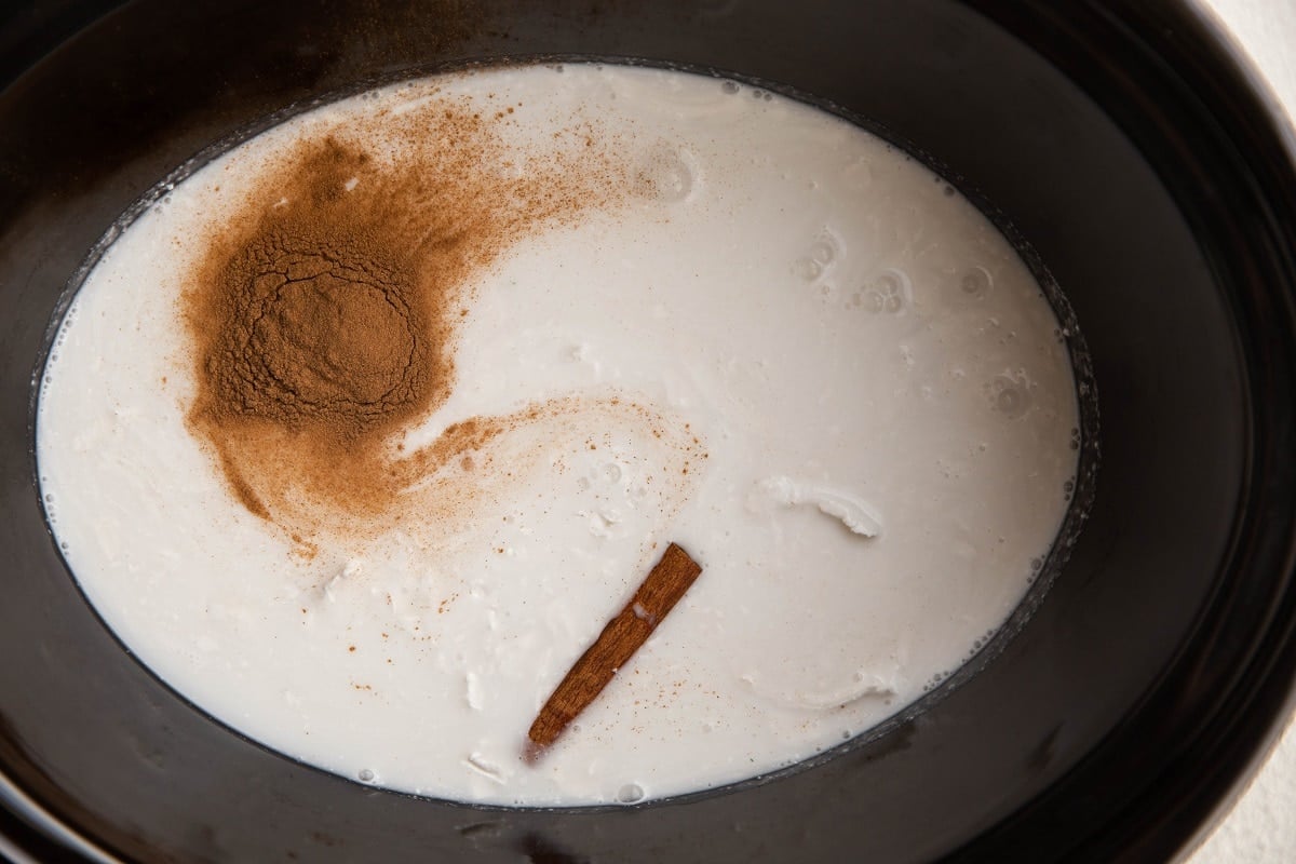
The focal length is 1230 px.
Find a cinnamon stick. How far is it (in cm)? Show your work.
Position in the image: (613, 647)
Endpoints: (525, 755), (688, 558)
Size in pixels = √((688 − 525)² + (755 − 558)²) = 256 px
Actual size ≈ 5.9 cm
Distance = focal length × actual size / size in pixels = 1230 × 5.9 / 256 = 28.3 cm
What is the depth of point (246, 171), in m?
0.282
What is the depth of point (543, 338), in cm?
28.4
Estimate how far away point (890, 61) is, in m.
0.269
